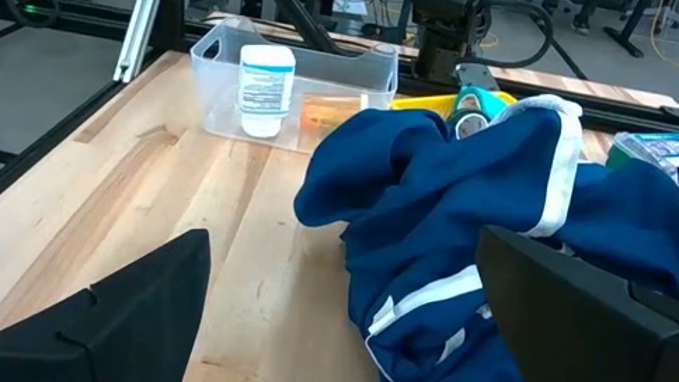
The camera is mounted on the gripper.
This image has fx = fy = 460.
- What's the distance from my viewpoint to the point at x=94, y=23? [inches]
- That's 23.3 in.
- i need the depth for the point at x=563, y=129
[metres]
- 0.206 m.
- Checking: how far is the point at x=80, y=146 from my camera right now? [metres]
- Depth: 0.399 m.
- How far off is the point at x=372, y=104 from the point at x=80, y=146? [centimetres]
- Looks like 26.9 cm.
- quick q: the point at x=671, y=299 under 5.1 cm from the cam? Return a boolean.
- False
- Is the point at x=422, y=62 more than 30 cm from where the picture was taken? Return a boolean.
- True
